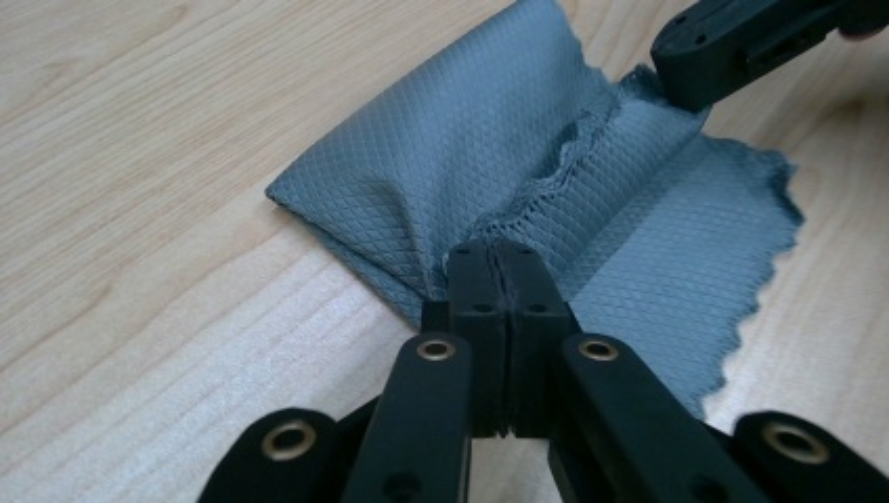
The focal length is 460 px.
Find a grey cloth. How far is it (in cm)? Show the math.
Position in the image: (504, 147)
Edge pixels: (382, 94), (735, 332)
Size in pixels = √((735 - 382)² + (332 - 94)²) = 426 px
Physical size ≈ 10.7 cm
Distance = focal length × physical size / size in pixels = 460 × 10.7 / 426 = 11.6 cm
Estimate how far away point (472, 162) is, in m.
0.115
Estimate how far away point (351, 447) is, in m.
0.062
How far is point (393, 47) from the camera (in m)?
0.178
